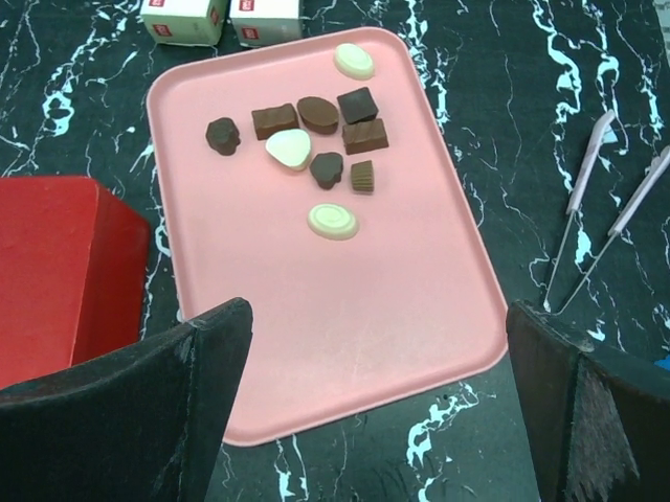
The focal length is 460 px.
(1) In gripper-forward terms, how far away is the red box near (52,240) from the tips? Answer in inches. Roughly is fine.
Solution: 4 in
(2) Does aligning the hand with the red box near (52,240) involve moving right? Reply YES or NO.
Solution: NO
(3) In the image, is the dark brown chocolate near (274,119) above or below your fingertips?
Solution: above
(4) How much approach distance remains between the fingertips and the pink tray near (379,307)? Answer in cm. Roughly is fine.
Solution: 10 cm
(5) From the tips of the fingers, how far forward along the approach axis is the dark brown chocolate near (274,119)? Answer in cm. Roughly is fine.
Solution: 23 cm
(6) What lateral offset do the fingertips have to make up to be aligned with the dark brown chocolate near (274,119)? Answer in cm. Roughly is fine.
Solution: 9 cm left
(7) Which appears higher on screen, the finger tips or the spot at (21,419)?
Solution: the finger tips
